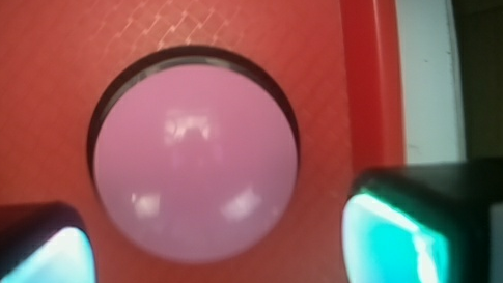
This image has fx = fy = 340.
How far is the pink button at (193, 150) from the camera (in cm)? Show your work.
Physical size ≈ 8.3 cm
Edge pixels: (193, 46), (193, 262)
Size in the image = 262 − 46 = 216 px
Distance from the camera = focal length × physical size / size in the image = 340 × 8.3 / 216 = 13.1 cm
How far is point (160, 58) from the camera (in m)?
0.134
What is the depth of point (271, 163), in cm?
12.4
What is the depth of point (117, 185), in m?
0.119
